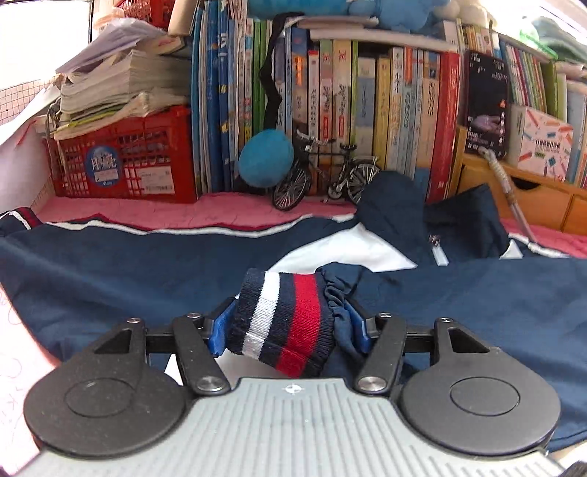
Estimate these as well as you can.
(1) Estimate the camera's range to the spot at (176, 161). Answer in mm. Digits only.
Solution: 344
(2) What's the camera depth reading for the spot at (284, 230), in mm? Digits only.
Solution: 254
(3) How far does the camera sit from the spot at (160, 280), in mm? Digits only.
Solution: 194
(4) Which one is closer up, the spot at (169, 262) or the spot at (516, 155)?
Solution: spot at (169, 262)
(5) What is the direct line distance between the spot at (284, 230) and the spot at (169, 262), in mm? Digits only.
Solution: 108
(6) Which is farther out, the spot at (157, 262) or the spot at (132, 144)?
Solution: spot at (132, 144)
(7) Estimate the true distance between the spot at (176, 161) and the spot at (157, 262). Answer in mm. Digits only.
Solution: 185
